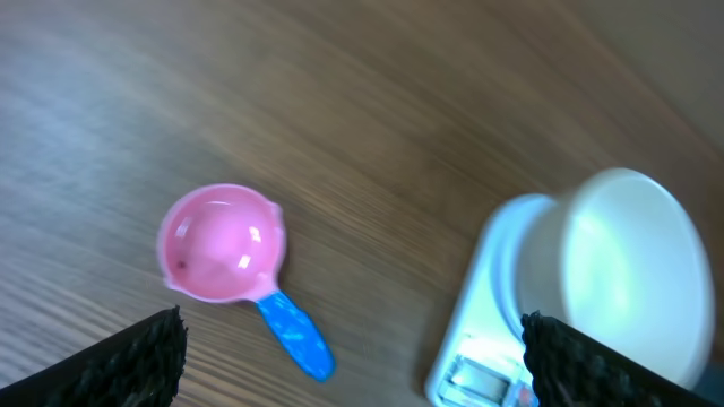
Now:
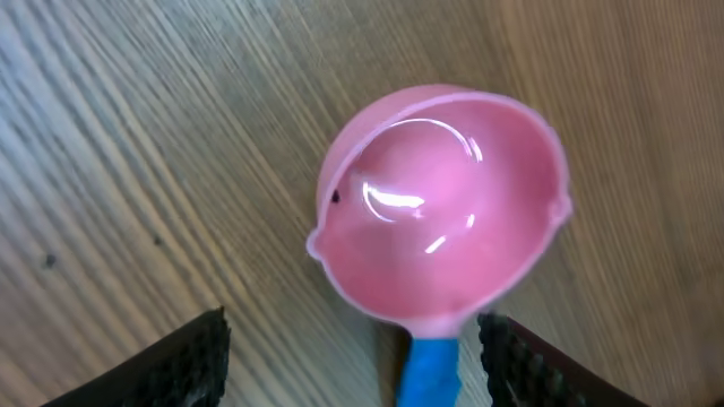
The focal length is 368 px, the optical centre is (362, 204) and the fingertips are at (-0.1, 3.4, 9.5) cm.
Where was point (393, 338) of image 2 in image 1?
[242, 307]
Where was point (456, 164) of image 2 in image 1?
[234, 222]
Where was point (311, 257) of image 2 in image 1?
[172, 289]
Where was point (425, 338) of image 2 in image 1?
[259, 297]
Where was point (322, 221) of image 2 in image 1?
[169, 273]
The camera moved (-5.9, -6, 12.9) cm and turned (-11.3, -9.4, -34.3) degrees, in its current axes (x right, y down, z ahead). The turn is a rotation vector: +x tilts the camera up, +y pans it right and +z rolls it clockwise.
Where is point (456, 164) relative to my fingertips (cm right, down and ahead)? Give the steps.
In image 1: (234, 222)
Lens distortion: small
Without the rotation = (234, 222) rotated by (11.3, 9.4, 34.3) degrees = (326, 96)
Disparity in x = 326 - 456 = -130 px
Pixels from centre = 326 - 362 = -36 px
Depth = (focal length · move right - pixels from centre · move ahead) / disparity = (368 · (-5.9) - (-36) · 12.9) / (-130) = (-2171.2 - (-464.4)) / (-130) = -1706.8 / (-130) = 13.1 cm
Right of the camera = (x - centre x) · depth / focal length = (456 - 362) · 13.1 / 368 = 3.3 cm
Down from the camera = (y - centre y) · depth / focal length = (164 - 204) · 13.1 / 368 = -1.4 cm
Offset = (right, down, depth) - fingertips = (3.3, -1.4, 13.1) - (-0.1, 3.4, 9.5) = (3.4, -4.8, 3.6) cm
Between the fingers? no
